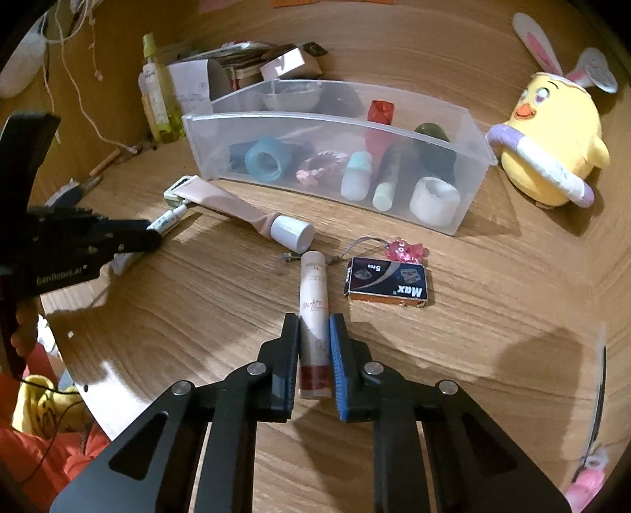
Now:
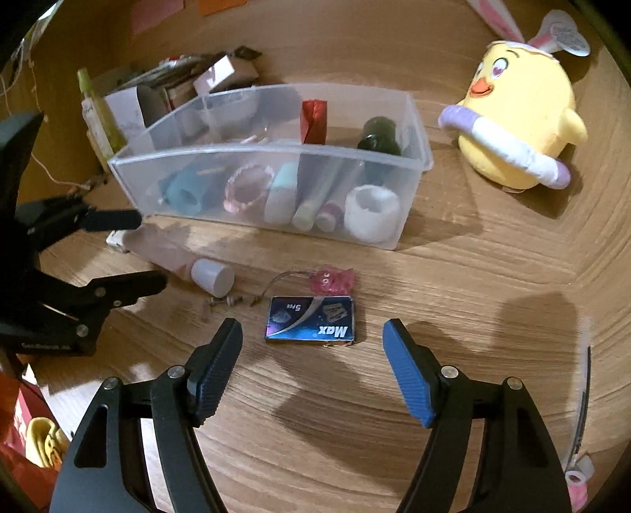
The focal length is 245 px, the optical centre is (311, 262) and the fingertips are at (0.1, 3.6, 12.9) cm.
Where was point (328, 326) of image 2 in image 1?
[405, 286]
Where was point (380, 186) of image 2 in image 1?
[443, 180]
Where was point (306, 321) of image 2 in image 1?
[385, 281]
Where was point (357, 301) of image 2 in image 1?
[426, 272]
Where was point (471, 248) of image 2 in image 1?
[512, 246]
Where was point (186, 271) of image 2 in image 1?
[265, 224]
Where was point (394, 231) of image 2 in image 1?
[454, 219]
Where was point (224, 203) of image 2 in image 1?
[298, 175]
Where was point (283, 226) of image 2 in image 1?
[358, 202]
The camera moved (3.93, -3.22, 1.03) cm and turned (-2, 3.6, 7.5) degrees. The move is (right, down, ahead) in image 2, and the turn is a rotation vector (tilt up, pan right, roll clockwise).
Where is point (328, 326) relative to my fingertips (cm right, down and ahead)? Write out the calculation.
Match in image 1: (405, 286)
Lens distortion: too large to triangulate
Depth by eye ~ 12.9 cm
Right of the camera = (x - centre x) * depth / focal length = (328 - 311) * 12.9 / 245 = 0.9 cm
Down from the camera = (y - centre y) * depth / focal length = (326 - 262) * 12.9 / 245 = 3.4 cm
Offset = (right, down, depth) - fingertips = (0.9, 3.4, 12.9) - (0.1, 3.6, 12.9) = (0.8, -0.2, 0.0) cm
Would closing now pinch that exact spot? yes
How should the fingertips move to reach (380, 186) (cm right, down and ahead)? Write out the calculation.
Match in image 1: (443, 180)
Lens distortion: too large to triangulate
Depth by eye ~ 12.5 cm
Right of the camera ~ 3.8 cm
Down from the camera ~ -4.1 cm
Offset = (right, down, depth) - fingertips = (3.8, -4.1, 12.5) - (0.1, 3.6, 12.9) = (3.7, -7.7, -0.4) cm
Would closing now pinch that exact spot? no
